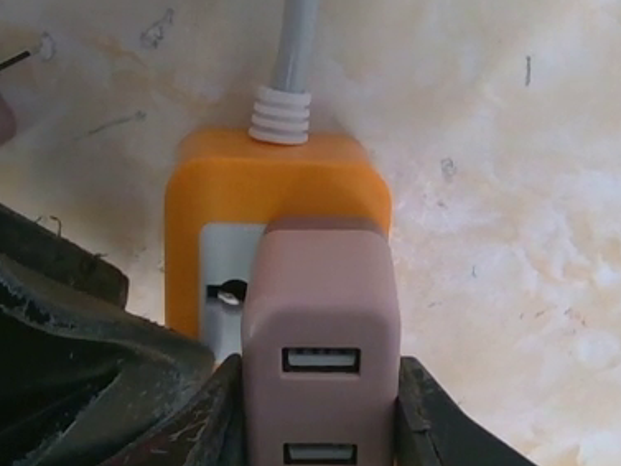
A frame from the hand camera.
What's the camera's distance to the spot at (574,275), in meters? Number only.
0.198
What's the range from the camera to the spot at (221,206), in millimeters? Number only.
150
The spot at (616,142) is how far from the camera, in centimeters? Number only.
18.7
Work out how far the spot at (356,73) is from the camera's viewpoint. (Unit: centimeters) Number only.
17.5
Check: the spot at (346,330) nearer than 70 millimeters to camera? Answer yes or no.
No
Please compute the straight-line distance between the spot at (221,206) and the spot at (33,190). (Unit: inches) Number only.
2.2
